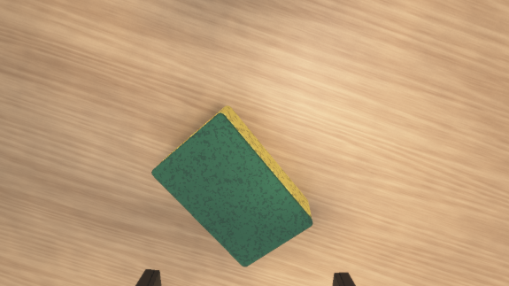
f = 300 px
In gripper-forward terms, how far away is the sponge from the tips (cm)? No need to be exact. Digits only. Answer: 7
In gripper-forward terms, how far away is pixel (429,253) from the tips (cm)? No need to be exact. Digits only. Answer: 10
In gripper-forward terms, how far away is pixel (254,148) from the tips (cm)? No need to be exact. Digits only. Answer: 8
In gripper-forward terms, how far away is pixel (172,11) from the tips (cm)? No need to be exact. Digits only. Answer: 11
